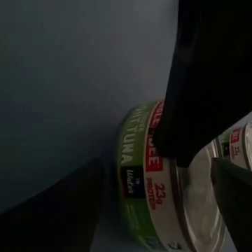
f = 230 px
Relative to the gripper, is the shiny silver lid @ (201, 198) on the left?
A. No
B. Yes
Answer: A
